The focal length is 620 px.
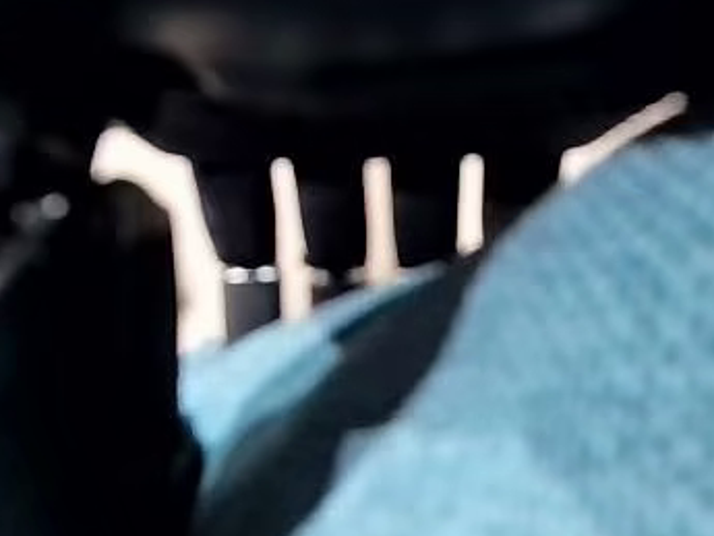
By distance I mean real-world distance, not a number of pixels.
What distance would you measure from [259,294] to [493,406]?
0.076m

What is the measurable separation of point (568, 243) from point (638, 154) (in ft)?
0.040

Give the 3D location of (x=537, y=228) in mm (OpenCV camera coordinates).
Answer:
(22, -5, 73)

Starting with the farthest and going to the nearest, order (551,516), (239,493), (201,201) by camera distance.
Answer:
(201,201) → (239,493) → (551,516)

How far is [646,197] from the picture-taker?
63mm

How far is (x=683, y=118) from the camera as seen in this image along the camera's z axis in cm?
6.1

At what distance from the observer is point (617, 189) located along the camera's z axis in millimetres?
66

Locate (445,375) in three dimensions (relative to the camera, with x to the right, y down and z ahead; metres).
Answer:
(0.010, 0.012, 0.069)

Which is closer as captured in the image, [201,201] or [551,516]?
[551,516]

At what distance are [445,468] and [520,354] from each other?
14mm

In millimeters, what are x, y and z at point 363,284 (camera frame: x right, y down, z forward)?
(2, 4, 132)

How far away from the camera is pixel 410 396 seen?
71 mm

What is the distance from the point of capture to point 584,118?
69mm

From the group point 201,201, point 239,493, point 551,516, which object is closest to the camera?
point 551,516

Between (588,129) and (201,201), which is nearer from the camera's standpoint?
(588,129)

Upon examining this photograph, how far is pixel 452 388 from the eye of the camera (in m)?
0.067

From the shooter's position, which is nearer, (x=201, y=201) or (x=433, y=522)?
(x=433, y=522)

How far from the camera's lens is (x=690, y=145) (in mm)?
61

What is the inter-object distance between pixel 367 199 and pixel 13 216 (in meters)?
0.078

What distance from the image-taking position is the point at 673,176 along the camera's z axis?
0.062 m

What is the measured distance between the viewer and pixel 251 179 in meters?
0.116
